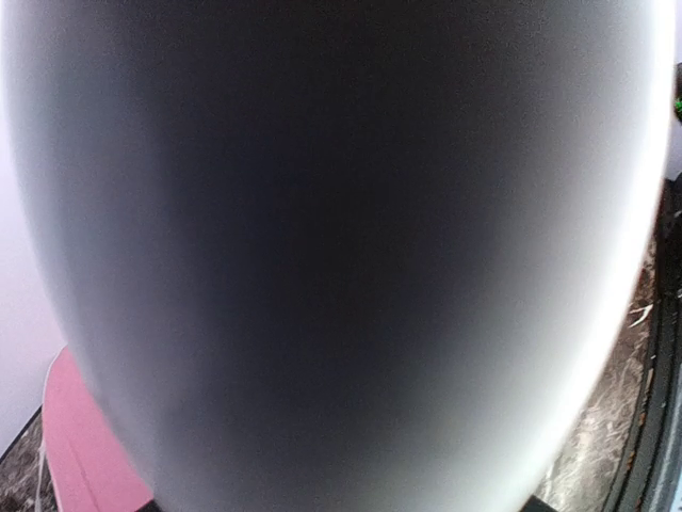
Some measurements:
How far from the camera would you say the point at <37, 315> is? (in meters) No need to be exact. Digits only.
0.44
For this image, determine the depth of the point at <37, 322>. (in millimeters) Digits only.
442
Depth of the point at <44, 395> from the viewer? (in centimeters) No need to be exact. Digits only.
43
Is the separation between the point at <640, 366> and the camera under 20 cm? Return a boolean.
False
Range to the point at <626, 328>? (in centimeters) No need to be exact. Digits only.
36
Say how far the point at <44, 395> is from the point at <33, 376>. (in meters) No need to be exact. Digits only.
0.05
